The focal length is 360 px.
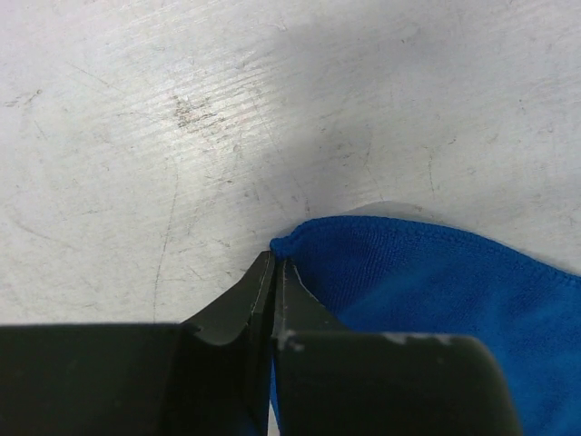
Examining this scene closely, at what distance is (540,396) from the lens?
17.3 cm

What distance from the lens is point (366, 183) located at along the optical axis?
14.1cm

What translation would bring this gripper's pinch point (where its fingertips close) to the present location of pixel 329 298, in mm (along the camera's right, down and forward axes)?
(23, 17, 10)

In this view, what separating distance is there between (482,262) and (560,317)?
0.048m

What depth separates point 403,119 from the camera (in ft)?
0.433

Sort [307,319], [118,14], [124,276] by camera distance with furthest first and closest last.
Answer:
[124,276]
[118,14]
[307,319]

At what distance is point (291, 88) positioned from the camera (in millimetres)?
130

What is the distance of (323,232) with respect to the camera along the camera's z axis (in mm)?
147

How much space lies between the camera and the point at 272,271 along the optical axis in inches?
4.72

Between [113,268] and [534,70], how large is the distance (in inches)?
7.27

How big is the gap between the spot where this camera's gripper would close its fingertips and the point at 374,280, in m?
0.043

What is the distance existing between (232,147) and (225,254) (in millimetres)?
46

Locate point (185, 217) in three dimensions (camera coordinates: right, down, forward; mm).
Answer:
(-43, -2, 149)

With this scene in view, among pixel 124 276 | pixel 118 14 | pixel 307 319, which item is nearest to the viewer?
pixel 307 319

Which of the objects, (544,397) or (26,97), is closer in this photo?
(26,97)

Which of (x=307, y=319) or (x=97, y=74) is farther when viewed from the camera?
(x=97, y=74)

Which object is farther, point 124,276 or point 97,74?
point 124,276

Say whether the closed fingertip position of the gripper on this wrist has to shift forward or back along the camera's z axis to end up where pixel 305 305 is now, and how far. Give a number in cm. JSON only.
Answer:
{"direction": "back", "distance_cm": 6.0}

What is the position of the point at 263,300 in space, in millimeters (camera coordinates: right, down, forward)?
(-7, 21, 94)

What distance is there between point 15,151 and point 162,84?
0.069 meters

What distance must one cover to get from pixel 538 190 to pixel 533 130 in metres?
0.024

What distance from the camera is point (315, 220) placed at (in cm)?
14.7

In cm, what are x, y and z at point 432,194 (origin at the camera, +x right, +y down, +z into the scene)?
(5.7, -1.1, 14.1)

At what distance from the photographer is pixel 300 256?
0.151 m

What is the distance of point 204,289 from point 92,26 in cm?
11.1

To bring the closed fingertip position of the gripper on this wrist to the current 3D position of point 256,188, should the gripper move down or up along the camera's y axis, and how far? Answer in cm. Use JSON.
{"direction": "up", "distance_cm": 3.1}

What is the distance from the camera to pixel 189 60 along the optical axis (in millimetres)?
129
